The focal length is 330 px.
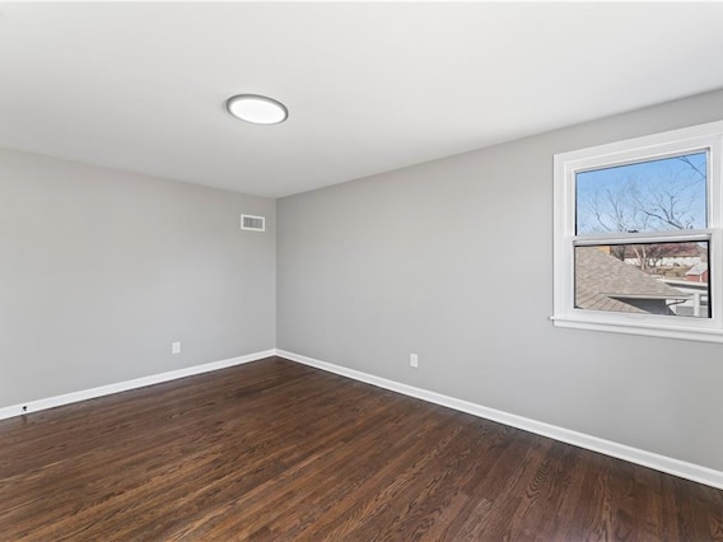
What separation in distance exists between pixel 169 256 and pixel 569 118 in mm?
4299

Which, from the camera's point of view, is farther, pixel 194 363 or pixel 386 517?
pixel 194 363

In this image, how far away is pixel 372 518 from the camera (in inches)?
69.7

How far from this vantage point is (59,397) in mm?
3256

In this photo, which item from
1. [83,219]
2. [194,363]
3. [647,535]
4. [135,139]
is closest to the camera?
[647,535]

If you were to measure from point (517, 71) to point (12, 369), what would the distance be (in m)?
4.72

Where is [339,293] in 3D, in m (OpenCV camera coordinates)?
(-0.28, 0.28, 4.20)

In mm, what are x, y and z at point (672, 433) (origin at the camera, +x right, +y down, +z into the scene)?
(2036, 1059, 2089)

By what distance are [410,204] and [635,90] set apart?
6.36 ft

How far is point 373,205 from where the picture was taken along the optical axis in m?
3.84

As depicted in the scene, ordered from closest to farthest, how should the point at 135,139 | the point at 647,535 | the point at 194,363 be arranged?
the point at 647,535, the point at 135,139, the point at 194,363

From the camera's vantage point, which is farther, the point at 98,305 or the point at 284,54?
the point at 98,305

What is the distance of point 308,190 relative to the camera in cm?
455

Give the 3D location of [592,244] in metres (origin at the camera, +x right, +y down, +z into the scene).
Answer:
(1.76, -0.20, 2.44)

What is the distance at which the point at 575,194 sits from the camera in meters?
2.52

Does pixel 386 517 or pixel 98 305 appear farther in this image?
pixel 98 305

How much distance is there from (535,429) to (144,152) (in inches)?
168

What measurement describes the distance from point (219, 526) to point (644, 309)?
2970 mm

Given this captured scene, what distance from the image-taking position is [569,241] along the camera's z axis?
2.50 m

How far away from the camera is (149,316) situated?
3840mm

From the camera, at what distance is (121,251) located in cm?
365

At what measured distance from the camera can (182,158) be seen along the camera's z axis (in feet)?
10.7

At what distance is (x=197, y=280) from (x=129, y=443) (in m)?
2.11
